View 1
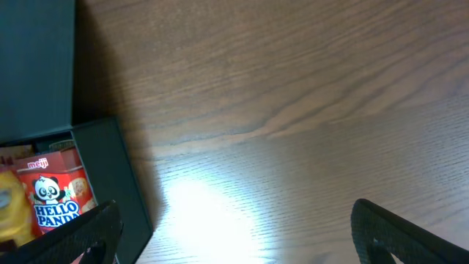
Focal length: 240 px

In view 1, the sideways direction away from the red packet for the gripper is right.
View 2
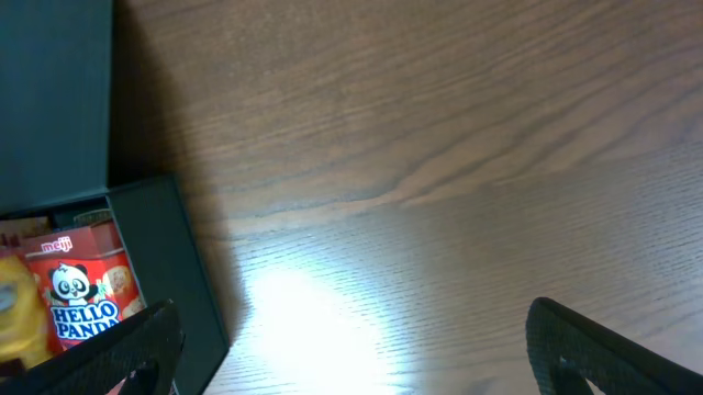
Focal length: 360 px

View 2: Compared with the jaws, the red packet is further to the left in the image.
